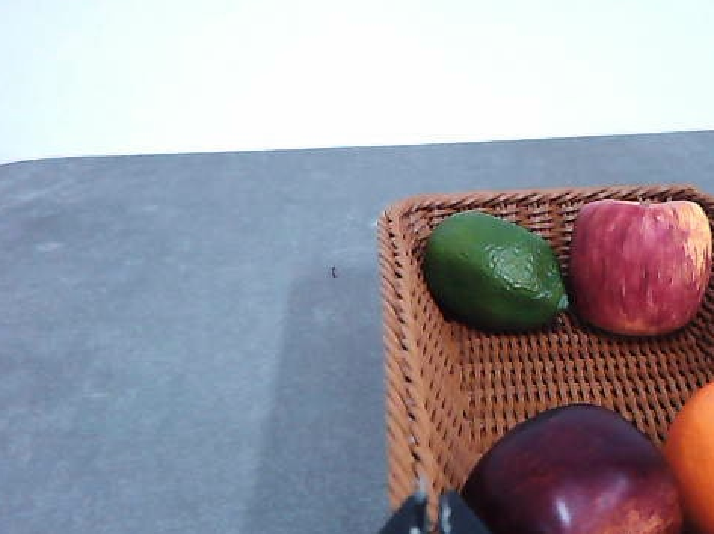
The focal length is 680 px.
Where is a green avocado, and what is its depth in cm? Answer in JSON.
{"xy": [494, 270], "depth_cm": 34.6}
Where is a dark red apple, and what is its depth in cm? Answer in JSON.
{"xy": [577, 495], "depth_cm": 19.6}
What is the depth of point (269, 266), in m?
0.477
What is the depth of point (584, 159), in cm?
66.4
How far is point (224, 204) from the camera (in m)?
0.575
